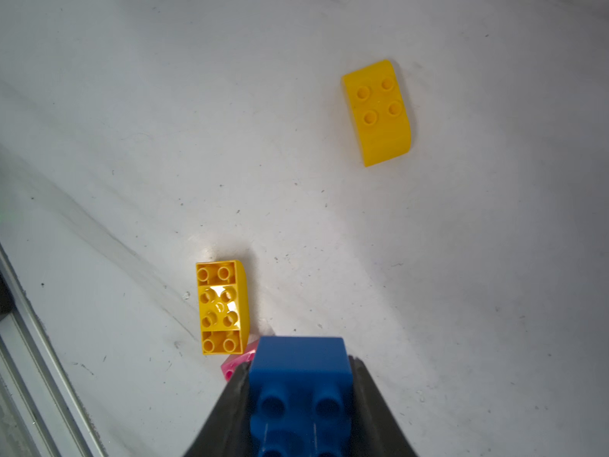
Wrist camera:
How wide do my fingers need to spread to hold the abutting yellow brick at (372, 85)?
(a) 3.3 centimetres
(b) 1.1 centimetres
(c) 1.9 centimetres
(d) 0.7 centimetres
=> (a) 3.3 centimetres
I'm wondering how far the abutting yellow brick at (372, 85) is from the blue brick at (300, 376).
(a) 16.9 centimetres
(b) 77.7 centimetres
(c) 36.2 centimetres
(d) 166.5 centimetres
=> (a) 16.9 centimetres
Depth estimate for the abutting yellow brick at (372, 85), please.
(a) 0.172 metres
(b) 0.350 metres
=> (a) 0.172 metres
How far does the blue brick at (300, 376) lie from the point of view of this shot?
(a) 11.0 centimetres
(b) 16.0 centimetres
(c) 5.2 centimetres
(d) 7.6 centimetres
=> (d) 7.6 centimetres
